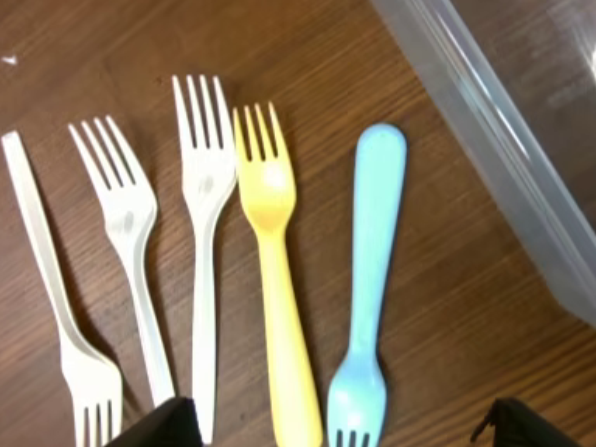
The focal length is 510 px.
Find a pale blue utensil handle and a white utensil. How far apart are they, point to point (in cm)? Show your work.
Pale blue utensil handle: pixel (381, 159), depth ≈ 21.9 cm
White utensil: pixel (90, 373), depth ≈ 23.7 cm
Offset in the image plane ≈ 16.8 cm
Depth offset = 23.7 − 21.9 = 1.8 cm
Straight-line distance = √(offset in the image plane² + depth offset²) = √(16.8² + 1.8²) = 16.9 cm
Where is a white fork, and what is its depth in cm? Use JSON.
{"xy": [124, 193], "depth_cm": 23.5}
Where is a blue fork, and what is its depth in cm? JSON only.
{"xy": [356, 398], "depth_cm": 21.9}
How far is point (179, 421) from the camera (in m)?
0.09
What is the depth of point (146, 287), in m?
0.23
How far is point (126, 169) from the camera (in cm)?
23.7
